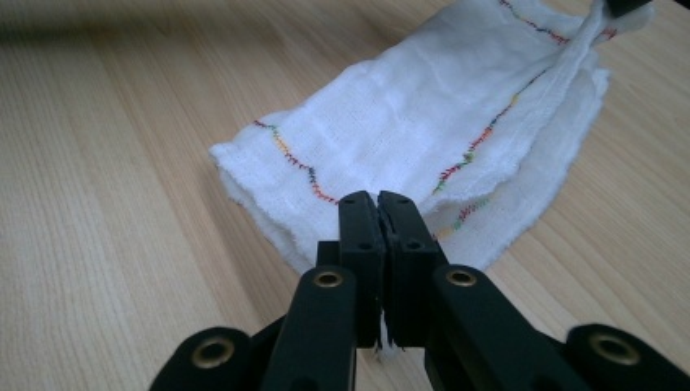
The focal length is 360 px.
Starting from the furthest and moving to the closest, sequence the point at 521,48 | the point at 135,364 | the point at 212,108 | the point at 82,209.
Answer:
the point at 521,48
the point at 212,108
the point at 82,209
the point at 135,364

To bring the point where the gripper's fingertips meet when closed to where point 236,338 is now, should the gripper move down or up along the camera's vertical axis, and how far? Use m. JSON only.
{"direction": "down", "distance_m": 0.017}

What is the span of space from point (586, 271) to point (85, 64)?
30.0 centimetres

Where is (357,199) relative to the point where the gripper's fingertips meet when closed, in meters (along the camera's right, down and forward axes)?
(-0.005, -0.005, 0.000)

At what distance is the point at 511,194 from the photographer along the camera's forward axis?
19.2 centimetres

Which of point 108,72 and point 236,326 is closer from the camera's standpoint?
point 236,326

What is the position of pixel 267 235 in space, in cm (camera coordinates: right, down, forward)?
(-3.5, 1.9, 16.4)

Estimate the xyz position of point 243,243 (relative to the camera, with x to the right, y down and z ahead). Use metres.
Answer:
(-0.046, 0.022, 0.161)

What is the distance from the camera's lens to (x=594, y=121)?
24.5 centimetres

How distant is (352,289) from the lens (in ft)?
0.222

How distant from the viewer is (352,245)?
0.264ft

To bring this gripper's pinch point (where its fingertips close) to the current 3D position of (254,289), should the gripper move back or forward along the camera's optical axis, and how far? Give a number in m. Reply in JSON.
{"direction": "forward", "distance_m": 0.039}

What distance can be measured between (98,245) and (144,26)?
0.505 ft

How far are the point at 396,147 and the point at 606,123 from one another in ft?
0.539

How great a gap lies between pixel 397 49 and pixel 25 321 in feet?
0.752

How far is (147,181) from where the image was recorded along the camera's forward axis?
0.559ft

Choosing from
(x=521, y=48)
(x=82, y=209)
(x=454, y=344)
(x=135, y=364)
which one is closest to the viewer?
(x=454, y=344)

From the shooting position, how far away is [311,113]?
195mm

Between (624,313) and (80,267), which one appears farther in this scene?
(624,313)

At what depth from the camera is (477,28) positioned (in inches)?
9.71

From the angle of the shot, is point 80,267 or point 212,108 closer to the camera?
point 80,267

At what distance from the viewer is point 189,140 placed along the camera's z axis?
18.6 centimetres

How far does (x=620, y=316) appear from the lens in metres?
0.170

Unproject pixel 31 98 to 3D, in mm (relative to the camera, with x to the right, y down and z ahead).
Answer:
(-166, -51, 186)

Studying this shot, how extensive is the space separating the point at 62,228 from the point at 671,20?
0.517m

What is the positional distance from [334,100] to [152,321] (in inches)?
5.49

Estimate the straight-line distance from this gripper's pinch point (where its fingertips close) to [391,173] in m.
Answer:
0.080
